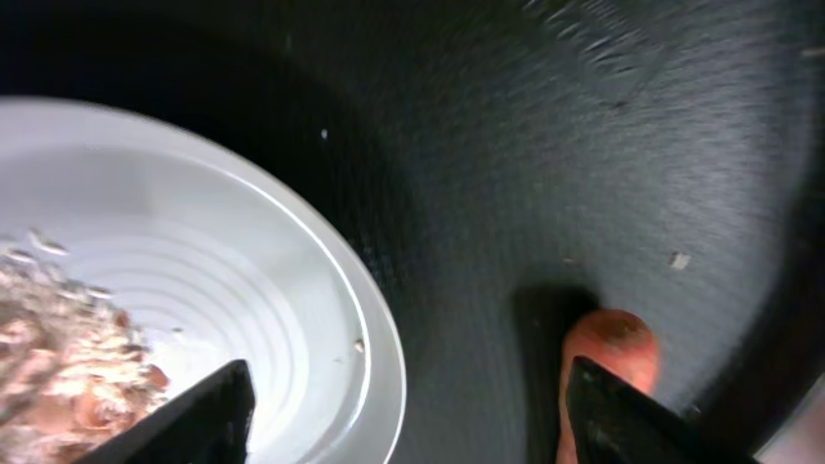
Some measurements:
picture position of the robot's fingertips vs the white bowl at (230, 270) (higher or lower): lower
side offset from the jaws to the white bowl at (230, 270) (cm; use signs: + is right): -6.2
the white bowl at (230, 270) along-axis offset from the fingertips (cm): 5.2
